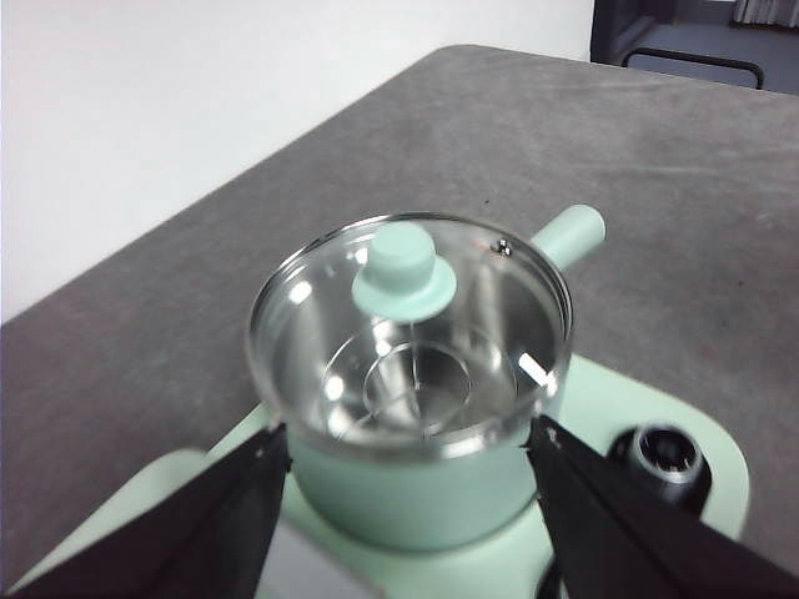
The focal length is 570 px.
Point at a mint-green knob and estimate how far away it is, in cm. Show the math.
Location: (406, 283)
Edge pixels: (390, 319), (428, 233)
Size in pixels = √((428 − 390)² + (319 − 233)²) = 94 px
Actual size ≈ 4.2 cm
Distance from the camera = focal length × actual size / size in pixels = 570 × 4.2 / 94 = 25.5 cm
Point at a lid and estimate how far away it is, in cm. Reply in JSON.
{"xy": [383, 367], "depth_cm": 34.4}
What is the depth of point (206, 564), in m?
0.085
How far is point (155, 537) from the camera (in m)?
0.078
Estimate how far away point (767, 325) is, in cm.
43.7
